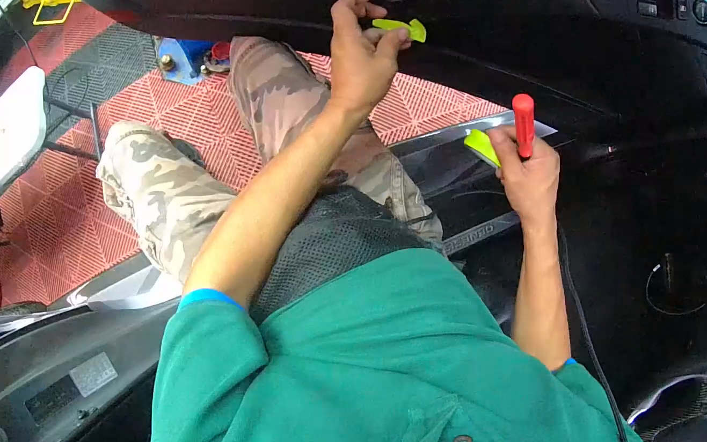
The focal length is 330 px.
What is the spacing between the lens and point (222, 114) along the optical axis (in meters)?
0.98

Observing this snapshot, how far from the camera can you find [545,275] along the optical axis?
0.35 meters

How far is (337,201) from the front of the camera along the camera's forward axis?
0.36m

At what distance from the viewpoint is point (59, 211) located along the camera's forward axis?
34.65 inches

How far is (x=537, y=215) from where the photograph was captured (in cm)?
34.3

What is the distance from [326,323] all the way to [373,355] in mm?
51

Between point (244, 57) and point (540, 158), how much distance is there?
0.44m

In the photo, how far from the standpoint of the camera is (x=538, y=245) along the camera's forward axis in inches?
13.84

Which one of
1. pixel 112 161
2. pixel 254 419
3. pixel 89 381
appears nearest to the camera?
pixel 254 419

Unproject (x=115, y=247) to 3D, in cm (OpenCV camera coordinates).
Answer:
(-83.7, 6.9, 94.0)

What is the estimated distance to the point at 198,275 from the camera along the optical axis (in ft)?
0.93

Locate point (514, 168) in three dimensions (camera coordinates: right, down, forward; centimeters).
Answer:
(18.2, -6.3, 33.9)

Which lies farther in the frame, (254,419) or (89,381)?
(89,381)

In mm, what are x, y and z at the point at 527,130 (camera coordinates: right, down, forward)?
(173, -94, 287)

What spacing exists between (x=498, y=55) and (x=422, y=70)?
0.598ft

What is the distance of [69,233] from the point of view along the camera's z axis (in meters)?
0.90

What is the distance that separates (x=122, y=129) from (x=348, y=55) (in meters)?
0.40

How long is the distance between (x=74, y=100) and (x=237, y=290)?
1.31 m

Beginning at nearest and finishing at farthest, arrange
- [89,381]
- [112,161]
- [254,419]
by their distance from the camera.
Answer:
[254,419], [89,381], [112,161]

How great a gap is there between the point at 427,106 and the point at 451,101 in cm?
9.4

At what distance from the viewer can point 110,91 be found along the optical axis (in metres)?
0.92
